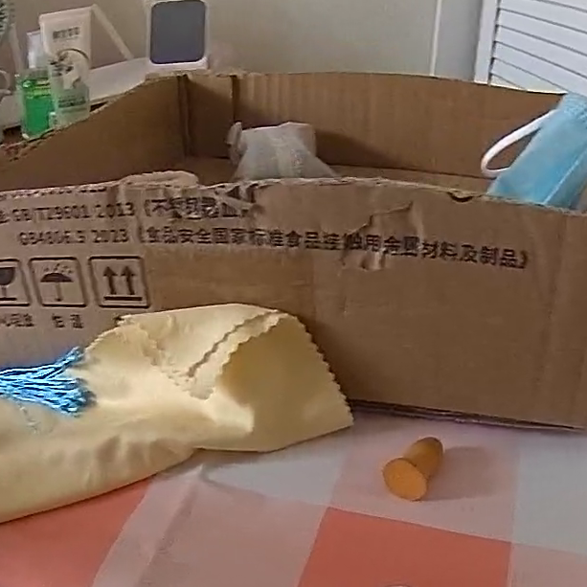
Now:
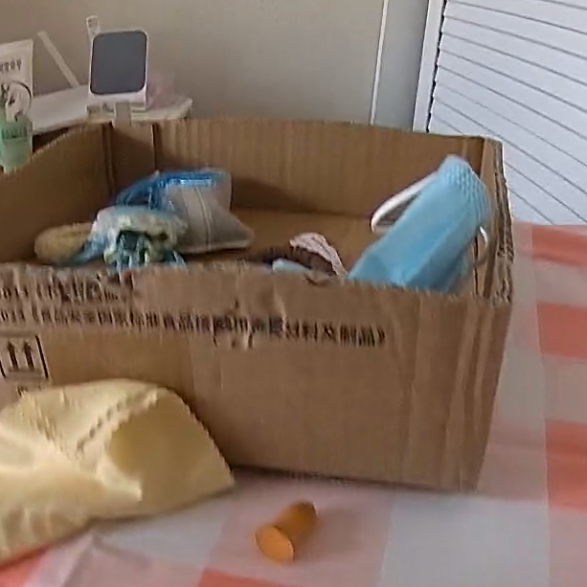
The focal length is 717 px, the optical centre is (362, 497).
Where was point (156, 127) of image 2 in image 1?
[234, 79]
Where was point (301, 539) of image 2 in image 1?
[431, 477]
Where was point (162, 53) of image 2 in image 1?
[219, 25]
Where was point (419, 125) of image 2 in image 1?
hidden
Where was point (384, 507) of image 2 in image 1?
[512, 447]
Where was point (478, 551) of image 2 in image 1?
out of view
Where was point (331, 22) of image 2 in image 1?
out of view
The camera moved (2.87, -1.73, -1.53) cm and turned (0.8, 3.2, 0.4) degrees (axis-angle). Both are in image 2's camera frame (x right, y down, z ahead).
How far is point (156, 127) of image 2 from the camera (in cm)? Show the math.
Same point in image 1: (234, 79)
Lens distortion: too large to triangulate
Estimated depth ≈ 39.6 cm
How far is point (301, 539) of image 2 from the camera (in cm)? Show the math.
Same point in image 1: (431, 477)
Lens distortion: small
Corrected for the turn = (431, 477) rotated by (-0.8, -3.2, -0.4) degrees = (391, 487)
Shift in x = 391 − 301 = 90 px
Pixels from centre = 391 − 362 = 29 px
Depth = (focal length × move right − pixels from centre × move ahead) / shift = (717 × 2.87 − 29 × (-1.53)) / 90 = (2057.79 − (-44.37)) / 90 = 2102.16 / 90 = 23.4 cm
